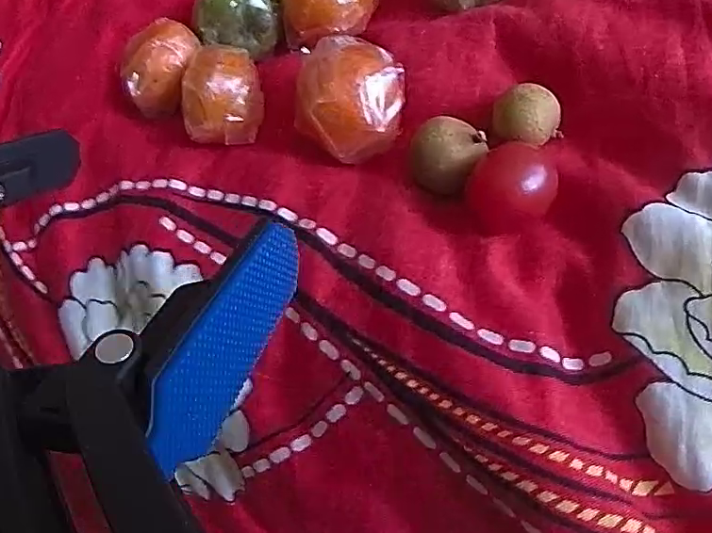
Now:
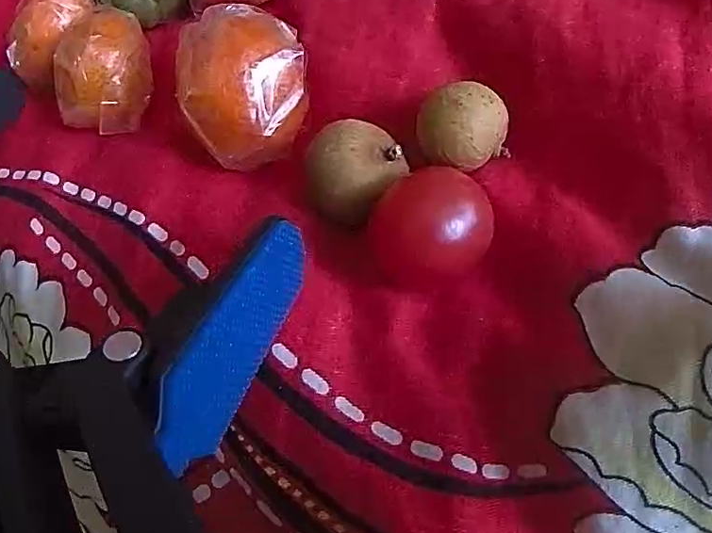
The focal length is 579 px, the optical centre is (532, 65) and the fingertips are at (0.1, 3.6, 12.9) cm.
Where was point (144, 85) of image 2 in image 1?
[259, 105]
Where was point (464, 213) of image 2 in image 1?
[537, 173]
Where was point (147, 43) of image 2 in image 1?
[257, 73]
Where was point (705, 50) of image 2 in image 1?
[701, 49]
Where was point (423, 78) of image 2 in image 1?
[493, 85]
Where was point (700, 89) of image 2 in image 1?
[699, 76]
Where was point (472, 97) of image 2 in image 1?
[535, 93]
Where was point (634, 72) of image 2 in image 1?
[649, 69]
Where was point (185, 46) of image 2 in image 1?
[308, 68]
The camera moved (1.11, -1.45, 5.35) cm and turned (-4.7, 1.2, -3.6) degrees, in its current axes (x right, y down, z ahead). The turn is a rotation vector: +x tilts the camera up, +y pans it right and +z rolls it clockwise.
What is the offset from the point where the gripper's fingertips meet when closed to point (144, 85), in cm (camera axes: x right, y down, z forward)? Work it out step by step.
Same point in image 1: (259, 105)
Lens distortion: too large to triangulate
Depth by eye ≈ 15.2 cm
Right of the camera ≈ -12.2 cm
Down from the camera ≈ 0.6 cm
From the fingertips = (right, down, depth) - fingertips = (-12.2, 0.6, 15.2) - (0.1, 3.6, 12.9) = (-12.3, -3.0, 2.3) cm
Between the fingers? no
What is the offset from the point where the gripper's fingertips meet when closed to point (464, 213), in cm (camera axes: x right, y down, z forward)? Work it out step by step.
Same point in image 1: (537, 173)
Lens distortion: small
Corrected for the turn = (537, 173) rotated by (4.7, -1.2, 3.6) degrees = (520, 124)
Disparity in y = 124 - 213 = -89 px
Pixels from centre = 124 - 65 = 59 px
Depth = (focal length · move down - pixels from centre · move ahead) / disparity = (579 · (-1.45) - 59 · 5.35) / (-89) = (-839.55 - 315.65) / (-89) = -1155.2 / (-89) = 13.0 cm
Right of the camera = (x - centre x) · depth / focal length = (464 - 532) · 13.0 / 579 = -1.5 cm
Down from the camera = (y - centre y) · depth / focal length = (213 - 65) · 13.0 / 579 = 3.3 cm
From the fingertips = (right, down, depth) - fingertips = (-1.5, 3.3, 13.0) - (0.1, 3.6, 12.9) = (-1.6, -0.3, 0.1) cm
Between the fingers? yes
